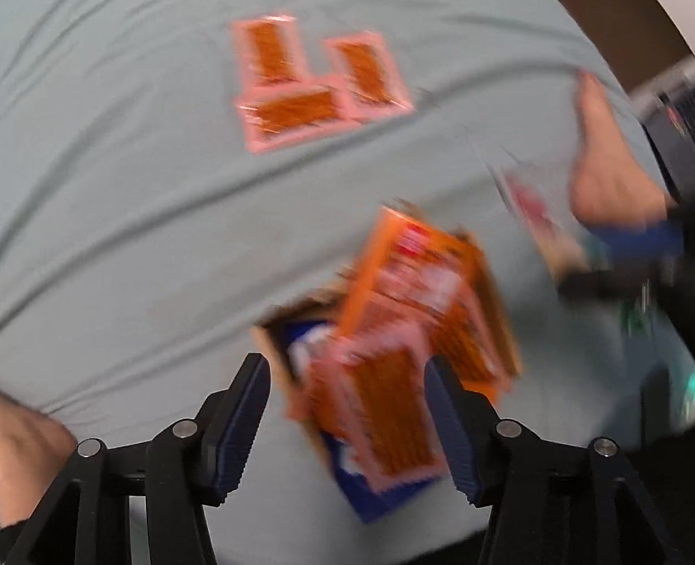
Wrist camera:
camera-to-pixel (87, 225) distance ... 25.8 centimetres
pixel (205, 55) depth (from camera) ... 28.0 centimetres
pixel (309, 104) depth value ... 29.5 centimetres
